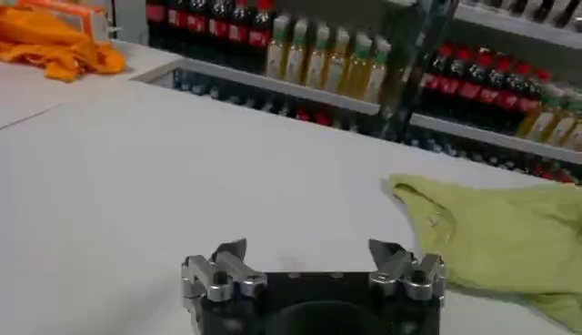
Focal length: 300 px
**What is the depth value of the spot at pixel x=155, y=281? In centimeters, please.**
24 cm

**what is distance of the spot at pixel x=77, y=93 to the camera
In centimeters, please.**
49 cm

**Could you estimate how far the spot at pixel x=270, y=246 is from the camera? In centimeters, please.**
30 cm

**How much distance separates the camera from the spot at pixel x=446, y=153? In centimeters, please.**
123 cm

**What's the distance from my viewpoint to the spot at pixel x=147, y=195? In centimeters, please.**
32 cm

